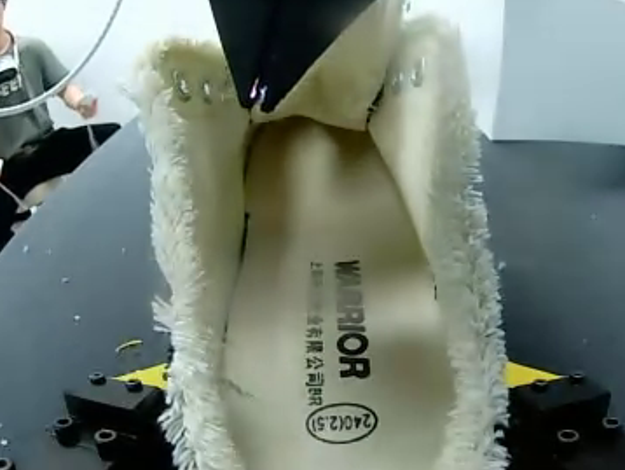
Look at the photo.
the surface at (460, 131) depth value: 8 centimeters
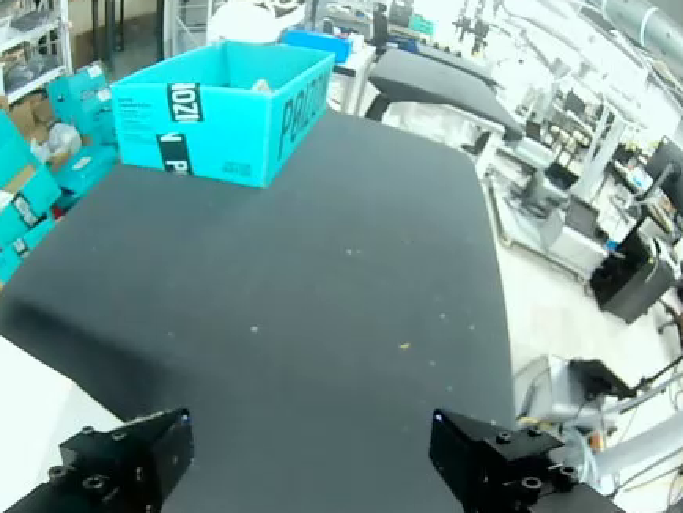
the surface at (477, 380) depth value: 34 centimeters
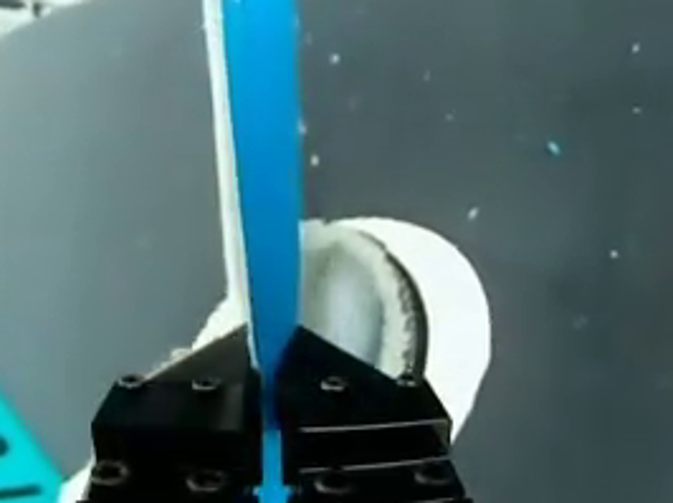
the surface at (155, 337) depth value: 29 centimeters
